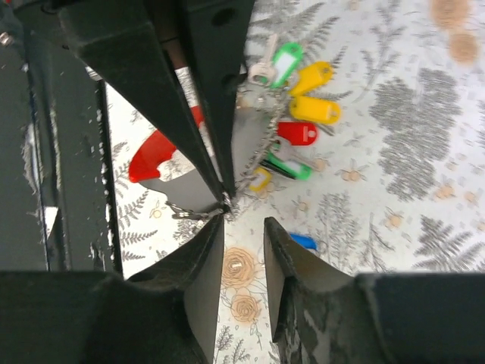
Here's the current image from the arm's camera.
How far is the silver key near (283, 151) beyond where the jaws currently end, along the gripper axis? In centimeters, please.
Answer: Something like 12.2 centimeters.
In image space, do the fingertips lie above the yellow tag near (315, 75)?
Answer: No.
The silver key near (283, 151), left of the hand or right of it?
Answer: Going by the photo, right.
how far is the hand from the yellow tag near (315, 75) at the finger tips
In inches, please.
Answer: Close to 7.4 inches.
